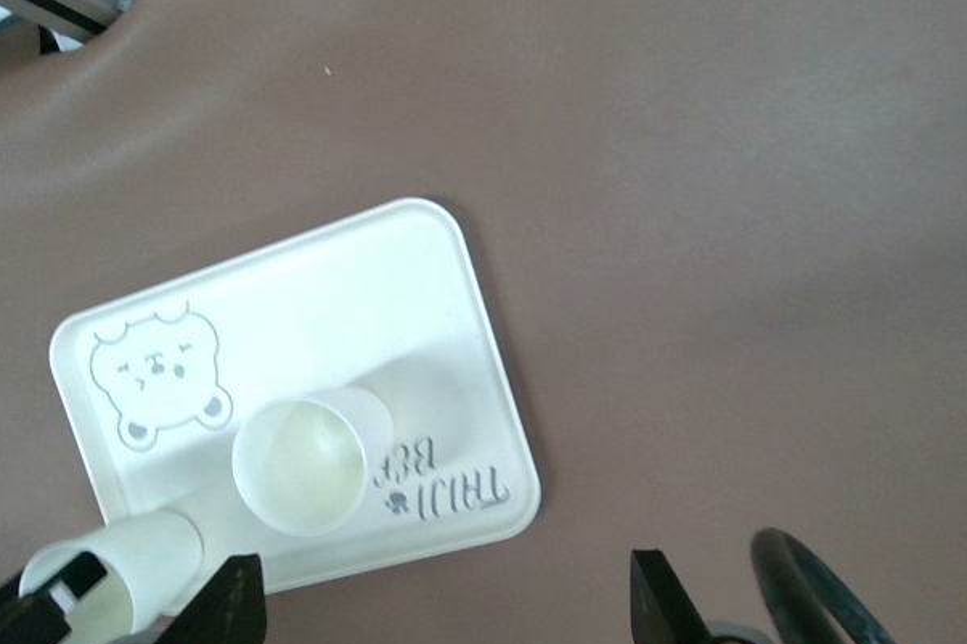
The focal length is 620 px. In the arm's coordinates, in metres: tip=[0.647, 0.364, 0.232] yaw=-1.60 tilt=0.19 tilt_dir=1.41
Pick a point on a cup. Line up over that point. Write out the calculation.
Cup: at (307, 448)
Going straight down, the gripper lands at: (535, 396)
Error right in the image ≈ -0.139 m
Error up in the image ≈ -0.030 m
Image right, in the arm's axes = (cos(yaw), sin(yaw)) = (cos(-1.60), sin(-1.60)) = (-0.029, -1.000)
Image up, in the arm's axes = (-sin(yaw), cos(yaw)) = (1.000, -0.029)
Move = error right × image right + error up × image up = -0.139 × (-0.029, -1.000) + (-0.030) × (1.000, -0.029) = (-0.026, 0.140) m
Target = tip + move = (0.647, 0.364) + (-0.026, 0.140) = (0.621, 0.504) m
Distance to move = √((-0.026)² + 0.140²) = 0.142 m
Lined up before moving (within 0.02 m)? 0.142 ≥ 0.02, so no
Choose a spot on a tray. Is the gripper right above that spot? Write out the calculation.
Tray: at (367, 301)
Going straight down, the gripper lands at: (535, 396)
Error right in the image ≈ -0.109 m
Error up in the image ≈ 0.060 m
Image right, in the arm's axes = (cos(yaw), sin(yaw)) = (cos(-1.60), sin(-1.60)) = (-0.029, -1.000)
Image up, in the arm's axes = (-sin(yaw), cos(yaw)) = (1.000, -0.029)
Move = error right × image right + error up × image up = -0.109 × (-0.029, -1.000) + 0.060 × (1.000, -0.029) = (0.063, 0.107) m
Target = tip + move = (0.647, 0.364) + (0.063, 0.107) = (0.710, 0.471) m
Distance to move = √(0.063² + 0.107²) = 0.124 m
Lined up (within 0.02 m)? 0.124 ≥ 0.02, so no
